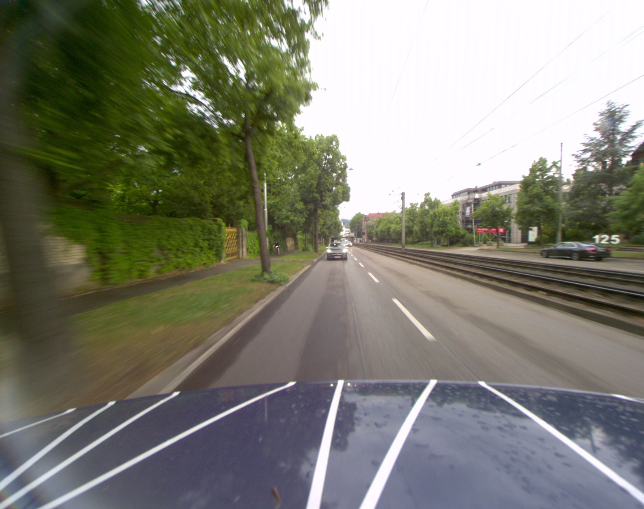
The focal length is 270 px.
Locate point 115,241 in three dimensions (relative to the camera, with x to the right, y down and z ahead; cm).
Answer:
(-672, -45, 950)

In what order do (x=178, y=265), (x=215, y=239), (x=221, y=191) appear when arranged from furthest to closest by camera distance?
(x=221, y=191), (x=215, y=239), (x=178, y=265)

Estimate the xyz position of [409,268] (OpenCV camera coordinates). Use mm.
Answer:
(5015, 779, 15347)

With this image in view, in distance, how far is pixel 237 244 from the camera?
21712mm

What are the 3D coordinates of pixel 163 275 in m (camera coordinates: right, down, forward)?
(-6.61, 0.87, 12.10)

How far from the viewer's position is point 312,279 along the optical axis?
12266 mm

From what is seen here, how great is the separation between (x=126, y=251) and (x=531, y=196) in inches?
1375

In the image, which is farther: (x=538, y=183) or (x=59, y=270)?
(x=538, y=183)

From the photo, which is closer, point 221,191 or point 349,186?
point 221,191

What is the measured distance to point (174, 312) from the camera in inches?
238

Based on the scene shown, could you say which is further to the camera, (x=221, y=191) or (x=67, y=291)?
(x=221, y=191)

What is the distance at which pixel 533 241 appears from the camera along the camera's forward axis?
36.0 metres

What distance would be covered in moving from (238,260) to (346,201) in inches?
531

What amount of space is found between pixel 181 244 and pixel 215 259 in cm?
341

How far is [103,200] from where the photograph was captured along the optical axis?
878 cm

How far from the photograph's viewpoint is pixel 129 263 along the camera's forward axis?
1043 centimetres

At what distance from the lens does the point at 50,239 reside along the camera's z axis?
7884 mm

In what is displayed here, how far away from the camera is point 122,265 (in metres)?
9.94

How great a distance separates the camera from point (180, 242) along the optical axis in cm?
1360

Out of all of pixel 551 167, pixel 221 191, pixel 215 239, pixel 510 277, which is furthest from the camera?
pixel 551 167

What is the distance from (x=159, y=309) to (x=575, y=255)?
27.1m

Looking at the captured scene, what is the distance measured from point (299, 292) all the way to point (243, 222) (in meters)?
14.2

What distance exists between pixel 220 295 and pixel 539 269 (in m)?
15.4
